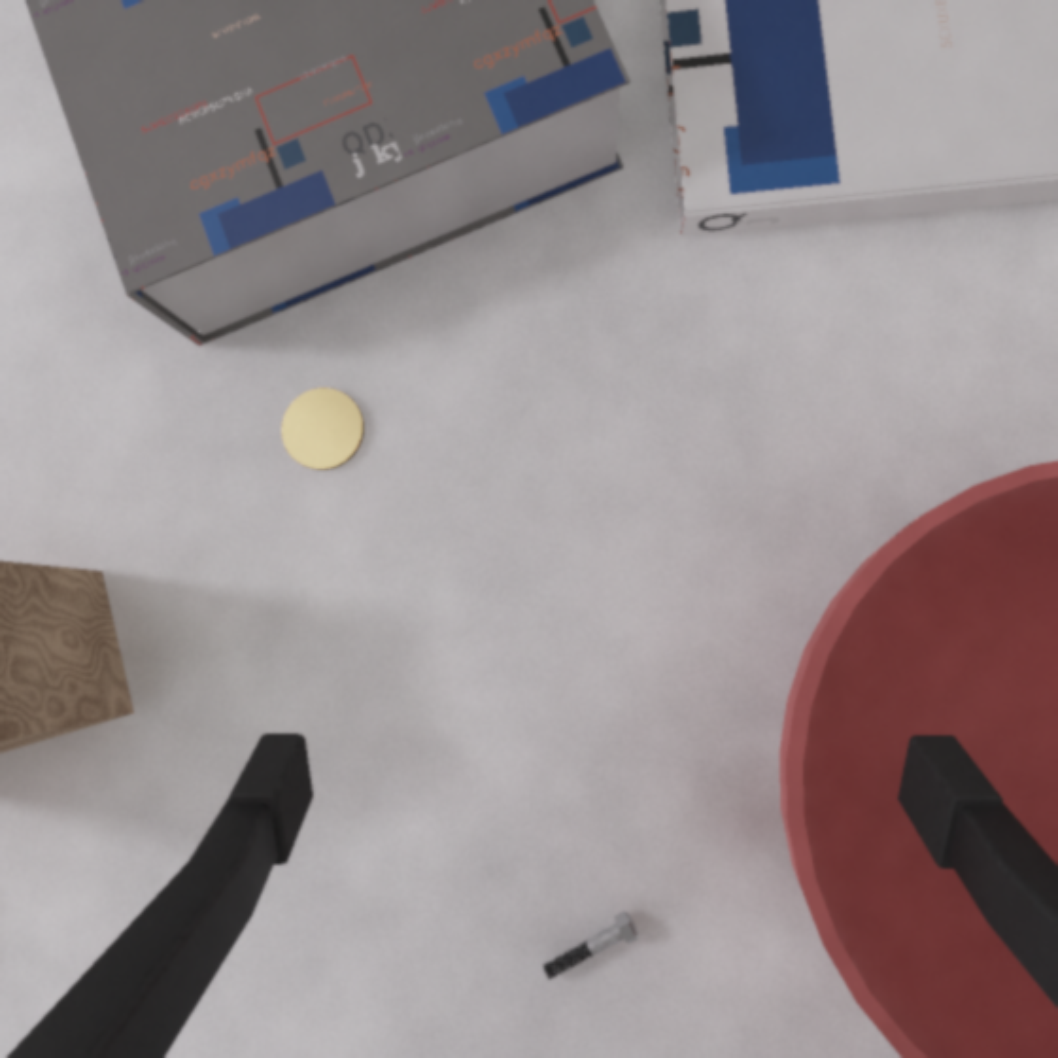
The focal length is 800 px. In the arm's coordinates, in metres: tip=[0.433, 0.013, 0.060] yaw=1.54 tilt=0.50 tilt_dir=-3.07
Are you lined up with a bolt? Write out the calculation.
Bolt: at (594, 945)
Where the gripper would land: (600, 727)
Offset right in the image: about -0.002 m
Offset up in the image: about -0.050 m
Image right, in the arm's axes = (cos(yaw), sin(yaw)) = (cos(1.54), sin(1.54)) = (0.031, 1.000)
Image up, in the arm's axes = (-sin(yaw), cos(yaw)) = (-1.000, 0.031)
Move = offset right * image right + offset up * image up = -0.002 * (0.031, 1.000) + (-0.050) * (-1.000, 0.031) = (0.050, -0.004) m
Target = tip + move = (0.433, 0.013) + (0.050, -0.004) = (0.483, 0.009) m
Length of the move = sqrt(0.050^2 + (-0.004)^2) = 0.050 m
Lined up (within 0.02 m)? 0.050 >= 0.02, so no
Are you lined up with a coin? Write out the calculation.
Coin: at (322, 429)
Where the gripper would land: (600, 727)
Offset right in the image: about -0.073 m
Offset up in the image: about 0.077 m
Image right, in the arm's axes = (cos(yaw), sin(yaw)) = (cos(1.54), sin(1.54)) = (0.031, 1.000)
Image up, in the arm's axes = (-sin(yaw), cos(yaw)) = (-1.000, 0.031)
Move = offset right * image right + offset up * image up = -0.073 * (0.031, 1.000) + 0.077 * (-1.000, 0.031) = (-0.079, -0.071) m
Target = tip + move = (0.433, 0.013) + (-0.079, -0.071) = (0.354, -0.058) m
Length of the move = sqrt((-0.079)^2 + (-0.071)^2) = 0.106 m
Lined up (within 0.02 m)? 0.106 >= 0.02, so no
